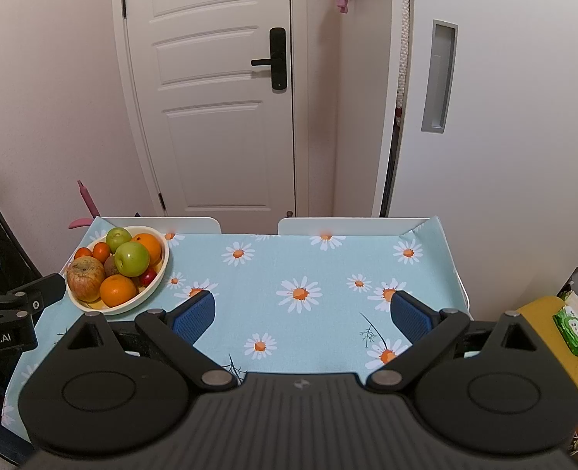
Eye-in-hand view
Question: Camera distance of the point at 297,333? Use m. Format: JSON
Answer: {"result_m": 0.364}

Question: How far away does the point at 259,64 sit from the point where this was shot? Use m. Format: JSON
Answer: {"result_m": 1.043}

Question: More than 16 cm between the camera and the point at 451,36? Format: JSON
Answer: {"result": true}

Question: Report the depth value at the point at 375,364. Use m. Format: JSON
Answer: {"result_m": 0.320}

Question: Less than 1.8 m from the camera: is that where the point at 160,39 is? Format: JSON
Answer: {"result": true}

